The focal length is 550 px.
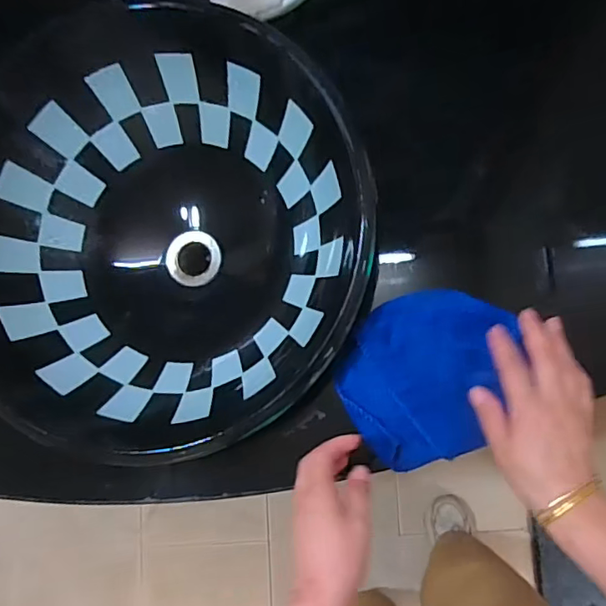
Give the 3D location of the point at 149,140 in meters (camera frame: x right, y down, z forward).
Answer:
(-0.157, -0.165, 0.623)

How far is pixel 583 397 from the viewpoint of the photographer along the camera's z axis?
0.380 meters

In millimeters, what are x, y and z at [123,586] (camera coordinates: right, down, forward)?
(-399, 644, 1216)

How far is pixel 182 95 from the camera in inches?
23.61

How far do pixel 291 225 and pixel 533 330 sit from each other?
276mm

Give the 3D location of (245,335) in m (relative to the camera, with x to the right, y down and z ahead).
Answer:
(-0.057, 0.038, 0.579)

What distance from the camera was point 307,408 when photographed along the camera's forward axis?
52.8 cm

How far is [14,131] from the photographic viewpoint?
0.590m

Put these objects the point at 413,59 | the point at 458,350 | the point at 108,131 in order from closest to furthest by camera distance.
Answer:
1. the point at 458,350
2. the point at 108,131
3. the point at 413,59

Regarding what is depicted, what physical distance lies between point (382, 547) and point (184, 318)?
835 millimetres

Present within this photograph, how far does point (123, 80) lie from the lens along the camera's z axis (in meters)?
0.592

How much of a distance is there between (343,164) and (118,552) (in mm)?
1102

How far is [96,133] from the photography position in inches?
24.23

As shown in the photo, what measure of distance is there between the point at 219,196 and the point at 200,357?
175 mm

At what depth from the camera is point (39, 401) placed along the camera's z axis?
0.527 m

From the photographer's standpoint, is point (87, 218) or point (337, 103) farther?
point (87, 218)

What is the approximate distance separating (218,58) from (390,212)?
0.965 metres

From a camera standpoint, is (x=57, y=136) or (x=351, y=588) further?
(x=57, y=136)

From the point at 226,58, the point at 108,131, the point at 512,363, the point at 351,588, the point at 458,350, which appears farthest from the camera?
the point at 108,131

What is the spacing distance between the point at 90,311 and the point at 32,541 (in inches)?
37.12

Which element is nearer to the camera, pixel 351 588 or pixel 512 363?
pixel 351 588

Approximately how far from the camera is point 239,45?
1.767 feet

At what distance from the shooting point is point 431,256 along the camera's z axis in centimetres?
149.2
